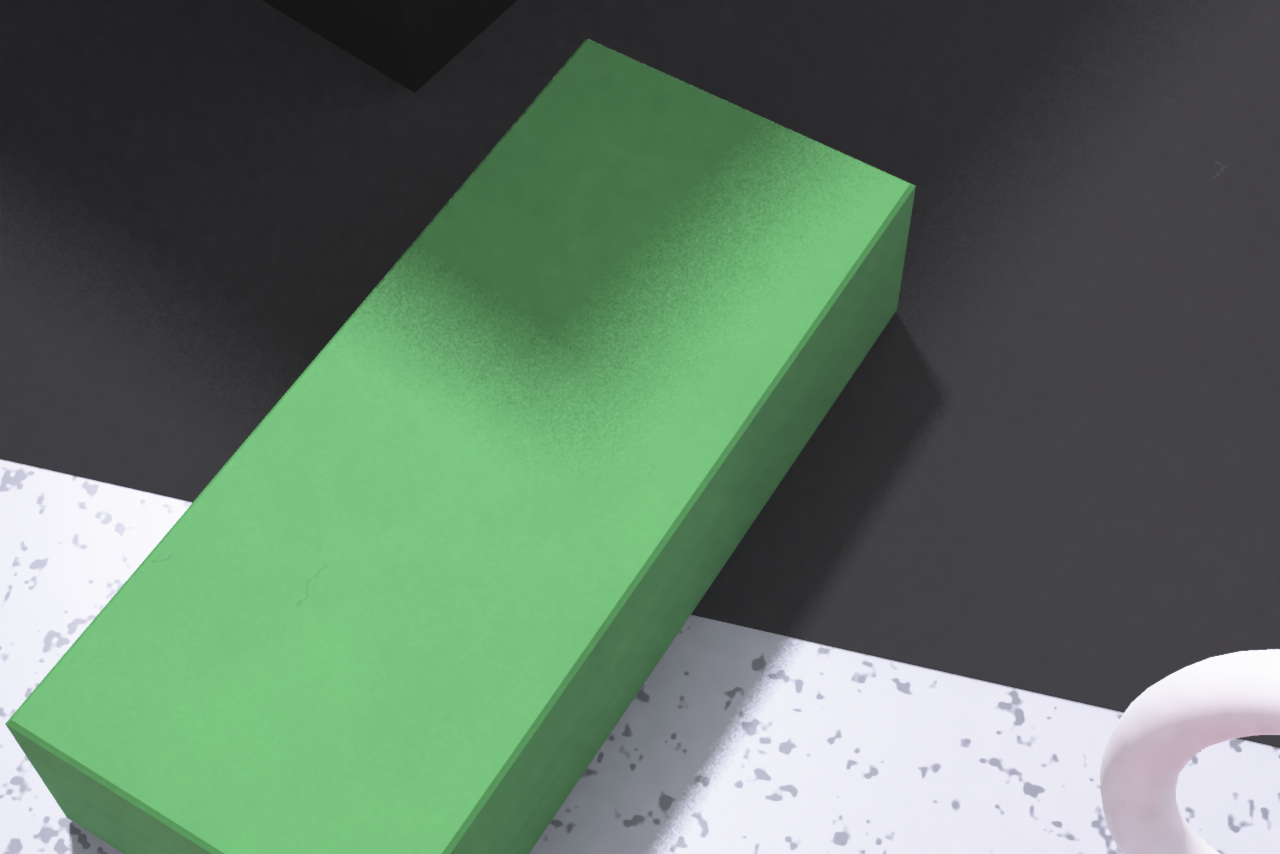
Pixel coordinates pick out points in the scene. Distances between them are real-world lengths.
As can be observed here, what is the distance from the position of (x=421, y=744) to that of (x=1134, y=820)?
9.9 centimetres

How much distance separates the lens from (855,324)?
0.353 m

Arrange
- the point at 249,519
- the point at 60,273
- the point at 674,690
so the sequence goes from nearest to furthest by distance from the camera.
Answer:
1. the point at 249,519
2. the point at 674,690
3. the point at 60,273

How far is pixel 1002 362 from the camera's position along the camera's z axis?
37.1 cm

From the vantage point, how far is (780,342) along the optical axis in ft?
1.078

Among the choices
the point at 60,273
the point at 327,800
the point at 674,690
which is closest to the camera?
the point at 327,800

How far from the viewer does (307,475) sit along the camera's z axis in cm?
31.6

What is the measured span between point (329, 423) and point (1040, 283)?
13.9 cm

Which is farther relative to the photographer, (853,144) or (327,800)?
(853,144)

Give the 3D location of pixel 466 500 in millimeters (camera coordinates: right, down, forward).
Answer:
(-27, 11, 313)

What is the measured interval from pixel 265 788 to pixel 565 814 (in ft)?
0.185

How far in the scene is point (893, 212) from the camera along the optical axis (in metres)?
0.343

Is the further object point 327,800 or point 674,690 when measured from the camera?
point 674,690

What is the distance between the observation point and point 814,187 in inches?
13.61

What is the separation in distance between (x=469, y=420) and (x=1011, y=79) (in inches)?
5.87

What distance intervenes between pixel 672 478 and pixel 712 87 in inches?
4.72

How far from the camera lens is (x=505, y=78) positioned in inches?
16.14

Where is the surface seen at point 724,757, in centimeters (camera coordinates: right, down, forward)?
(1.4, 5.3, 33.0)

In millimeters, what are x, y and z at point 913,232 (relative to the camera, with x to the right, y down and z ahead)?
(52, -37, 387)

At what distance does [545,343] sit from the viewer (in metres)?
0.329

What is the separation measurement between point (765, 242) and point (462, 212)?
51mm

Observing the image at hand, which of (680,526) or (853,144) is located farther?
(853,144)

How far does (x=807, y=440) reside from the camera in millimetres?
361
